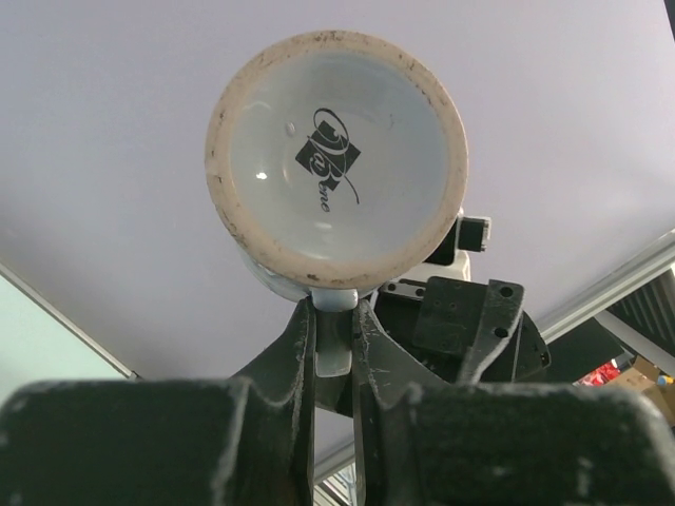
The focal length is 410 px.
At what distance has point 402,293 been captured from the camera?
27.8 centimetres

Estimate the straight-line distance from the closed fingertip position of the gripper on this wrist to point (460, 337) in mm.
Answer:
127

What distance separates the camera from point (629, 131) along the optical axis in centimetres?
63.6

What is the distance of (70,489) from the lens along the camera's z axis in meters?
0.029

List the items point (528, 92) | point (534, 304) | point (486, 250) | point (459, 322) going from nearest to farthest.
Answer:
point (459, 322) < point (528, 92) < point (486, 250) < point (534, 304)

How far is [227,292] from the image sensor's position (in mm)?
645

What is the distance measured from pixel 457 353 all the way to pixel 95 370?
51.6cm

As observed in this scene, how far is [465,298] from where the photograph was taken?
0.258 m

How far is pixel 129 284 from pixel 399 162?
619mm

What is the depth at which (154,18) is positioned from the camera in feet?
1.620

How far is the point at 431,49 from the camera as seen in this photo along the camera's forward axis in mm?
549

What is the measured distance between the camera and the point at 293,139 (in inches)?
3.80

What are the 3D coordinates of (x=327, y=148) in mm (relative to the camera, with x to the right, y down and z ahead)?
(-3, -26, 97)

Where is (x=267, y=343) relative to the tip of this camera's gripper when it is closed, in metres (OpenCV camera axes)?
(-0.122, 0.128, 0.540)

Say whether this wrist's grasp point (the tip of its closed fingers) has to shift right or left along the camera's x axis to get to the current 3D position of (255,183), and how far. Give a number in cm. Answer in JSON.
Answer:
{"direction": "left", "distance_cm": 1.8}

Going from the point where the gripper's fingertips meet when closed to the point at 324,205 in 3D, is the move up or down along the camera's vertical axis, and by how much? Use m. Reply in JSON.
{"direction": "up", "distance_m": 0.030}

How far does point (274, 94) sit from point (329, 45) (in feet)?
0.053

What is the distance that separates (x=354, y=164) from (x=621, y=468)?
0.079 metres

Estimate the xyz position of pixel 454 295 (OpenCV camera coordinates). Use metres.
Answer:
(0.072, 0.025, 0.261)

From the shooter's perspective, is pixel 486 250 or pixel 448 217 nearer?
pixel 448 217

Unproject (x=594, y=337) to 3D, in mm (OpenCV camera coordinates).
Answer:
(520, 168, 839)

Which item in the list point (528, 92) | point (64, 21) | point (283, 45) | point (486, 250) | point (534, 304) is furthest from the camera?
point (534, 304)

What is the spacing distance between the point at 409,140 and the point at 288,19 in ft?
1.648

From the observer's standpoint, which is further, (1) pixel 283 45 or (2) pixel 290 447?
(1) pixel 283 45

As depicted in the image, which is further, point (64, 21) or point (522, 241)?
point (522, 241)

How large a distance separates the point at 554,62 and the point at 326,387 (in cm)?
57.5

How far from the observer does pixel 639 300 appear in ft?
13.830
